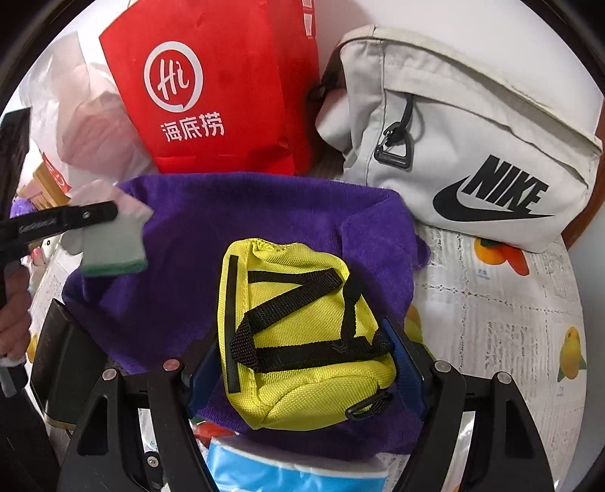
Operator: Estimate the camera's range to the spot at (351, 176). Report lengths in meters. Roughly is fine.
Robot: 0.22 meters
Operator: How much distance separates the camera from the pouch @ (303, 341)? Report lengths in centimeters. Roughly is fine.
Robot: 9 centimeters
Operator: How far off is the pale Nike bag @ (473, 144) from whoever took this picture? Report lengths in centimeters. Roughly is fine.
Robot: 13 centimeters
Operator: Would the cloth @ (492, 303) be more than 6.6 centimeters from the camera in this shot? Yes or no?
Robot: yes
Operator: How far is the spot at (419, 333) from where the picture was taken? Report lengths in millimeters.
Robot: 161 millimeters
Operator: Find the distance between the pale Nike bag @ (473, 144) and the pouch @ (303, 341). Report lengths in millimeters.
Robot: 185 millimeters
